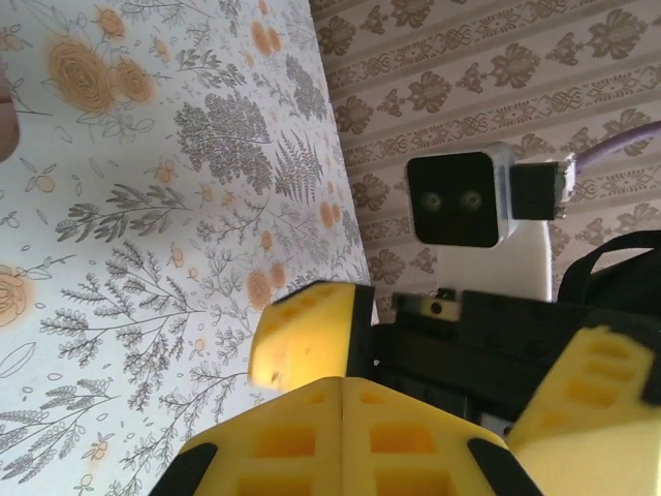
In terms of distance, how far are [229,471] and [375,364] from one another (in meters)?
0.15

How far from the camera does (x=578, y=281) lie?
0.21m

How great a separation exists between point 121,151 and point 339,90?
531mm

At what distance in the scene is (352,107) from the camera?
0.72m

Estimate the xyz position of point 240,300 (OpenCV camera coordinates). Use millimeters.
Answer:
(-84, 46, 358)

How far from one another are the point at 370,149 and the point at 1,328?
2.028ft

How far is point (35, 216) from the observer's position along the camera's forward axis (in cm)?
20.8

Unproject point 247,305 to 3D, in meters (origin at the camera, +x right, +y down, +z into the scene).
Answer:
(-0.079, 0.052, 0.367)

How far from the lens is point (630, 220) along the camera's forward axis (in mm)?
608

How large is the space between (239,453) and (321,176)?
54.0 cm

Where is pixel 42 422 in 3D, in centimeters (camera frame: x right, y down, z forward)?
(-14.2, 8.5, 19.5)

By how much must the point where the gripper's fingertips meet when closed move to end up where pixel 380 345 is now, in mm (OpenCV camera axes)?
(21, 14, 107)

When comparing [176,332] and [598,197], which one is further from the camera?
[598,197]

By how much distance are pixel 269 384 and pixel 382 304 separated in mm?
625

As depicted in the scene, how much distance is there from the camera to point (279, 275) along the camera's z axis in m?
0.43

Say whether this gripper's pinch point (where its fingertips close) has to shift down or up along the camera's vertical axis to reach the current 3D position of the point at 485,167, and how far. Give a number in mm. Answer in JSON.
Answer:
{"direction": "up", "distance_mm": 66}

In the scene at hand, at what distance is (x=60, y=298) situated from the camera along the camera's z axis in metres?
0.21

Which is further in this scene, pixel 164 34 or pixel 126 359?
pixel 164 34

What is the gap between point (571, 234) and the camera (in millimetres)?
638

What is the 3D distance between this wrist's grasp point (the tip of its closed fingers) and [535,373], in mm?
96

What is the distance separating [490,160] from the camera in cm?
15.6

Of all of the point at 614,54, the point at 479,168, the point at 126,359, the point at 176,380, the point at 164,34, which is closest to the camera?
the point at 479,168

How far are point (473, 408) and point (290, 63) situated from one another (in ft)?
1.68

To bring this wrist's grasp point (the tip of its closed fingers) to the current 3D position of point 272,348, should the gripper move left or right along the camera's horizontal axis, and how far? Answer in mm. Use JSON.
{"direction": "left", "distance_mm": 25}

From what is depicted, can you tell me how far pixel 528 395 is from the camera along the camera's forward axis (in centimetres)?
15.3

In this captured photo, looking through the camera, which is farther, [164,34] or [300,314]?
[164,34]

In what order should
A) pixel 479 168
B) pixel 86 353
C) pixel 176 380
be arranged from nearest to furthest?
pixel 479 168
pixel 86 353
pixel 176 380
